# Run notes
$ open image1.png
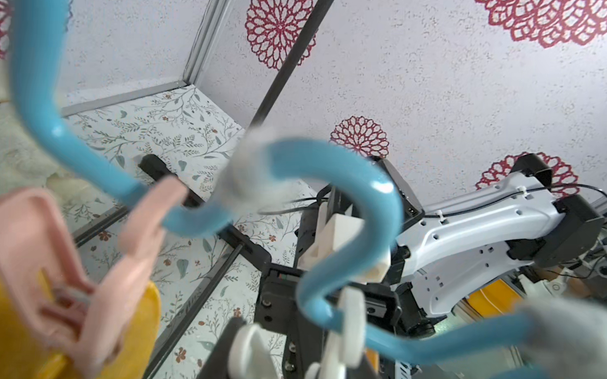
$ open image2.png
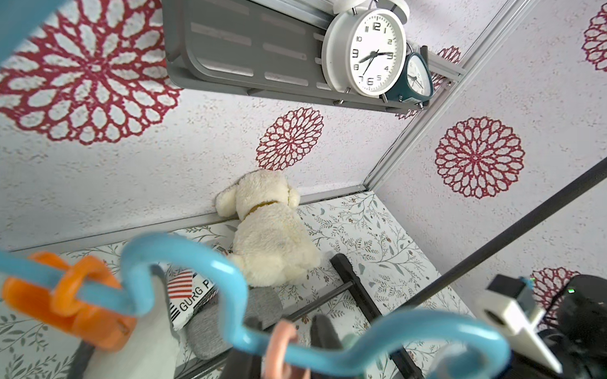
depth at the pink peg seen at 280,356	74 millimeters.
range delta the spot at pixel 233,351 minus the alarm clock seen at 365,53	-292 millimeters.
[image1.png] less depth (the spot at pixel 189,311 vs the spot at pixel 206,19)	The spot at pixel 189,311.
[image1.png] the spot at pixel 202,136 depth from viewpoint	729 millimeters.
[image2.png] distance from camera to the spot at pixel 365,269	721 millimeters.
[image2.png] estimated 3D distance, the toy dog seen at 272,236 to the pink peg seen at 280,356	420 millimeters.
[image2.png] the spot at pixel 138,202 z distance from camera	481 millimeters.
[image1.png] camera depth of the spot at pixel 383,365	599 millimeters.
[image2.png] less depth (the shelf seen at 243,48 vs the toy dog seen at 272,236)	The shelf.
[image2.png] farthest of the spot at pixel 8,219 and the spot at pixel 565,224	The spot at pixel 565,224.
